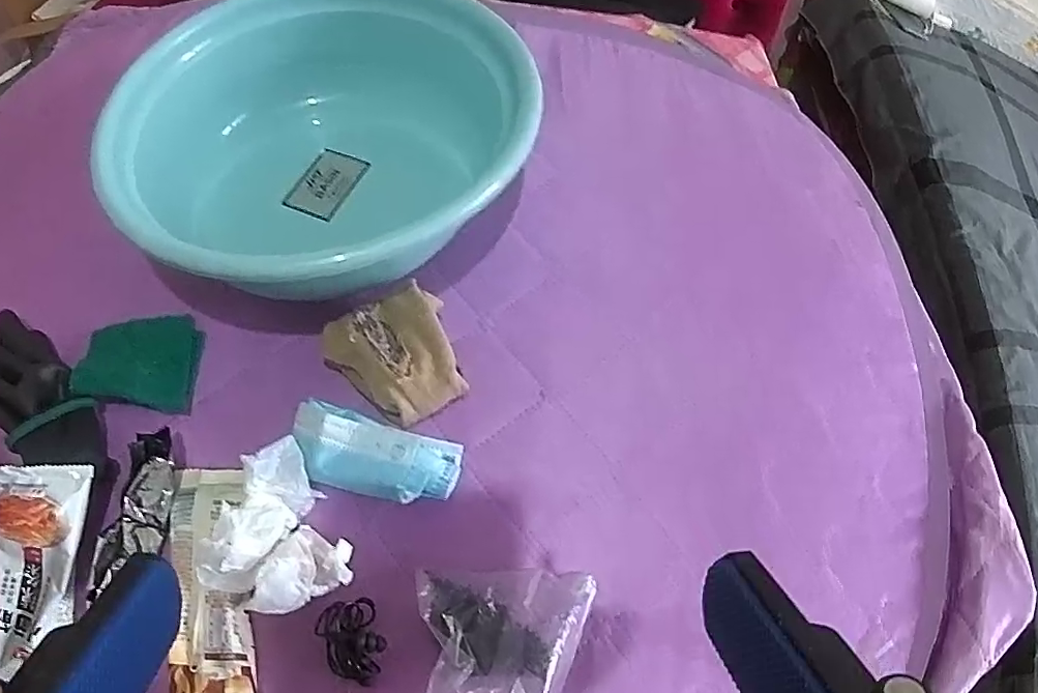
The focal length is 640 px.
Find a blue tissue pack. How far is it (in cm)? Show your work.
Location: (377, 458)
Edge pixels: (292, 436), (456, 483)
Size in the image = sqrt((456 - 292)**2 + (483 - 436)**2) = 171 px
Real size ~ 9.0 cm
Distance = focal length * real size / size in the image = 640 * 9.0 / 171 = 33.7 cm
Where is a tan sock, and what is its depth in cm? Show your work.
Location: (396, 354)
Edge pixels: (368, 303), (425, 418)
Size in the image = sqrt((425 - 368)**2 + (418 - 303)**2) = 128 px
Real size ~ 7.0 cm
Distance = focal length * real size / size in the image = 640 * 7.0 / 128 = 35.0 cm
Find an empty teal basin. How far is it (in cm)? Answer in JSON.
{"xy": [315, 141], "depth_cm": 43.9}
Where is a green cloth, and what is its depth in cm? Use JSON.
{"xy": [144, 363], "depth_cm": 35.2}
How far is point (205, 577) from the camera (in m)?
0.28
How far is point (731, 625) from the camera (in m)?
0.10
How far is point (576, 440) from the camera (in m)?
0.34
